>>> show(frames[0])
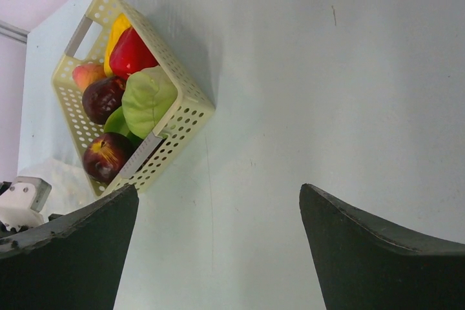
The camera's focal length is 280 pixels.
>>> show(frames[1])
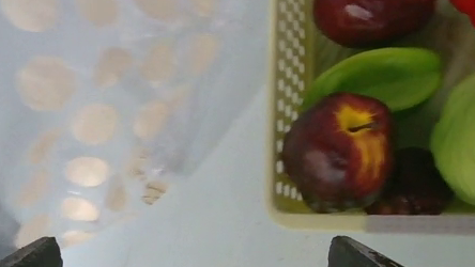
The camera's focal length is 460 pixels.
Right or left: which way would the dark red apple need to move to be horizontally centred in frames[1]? left
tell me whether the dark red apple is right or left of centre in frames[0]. left
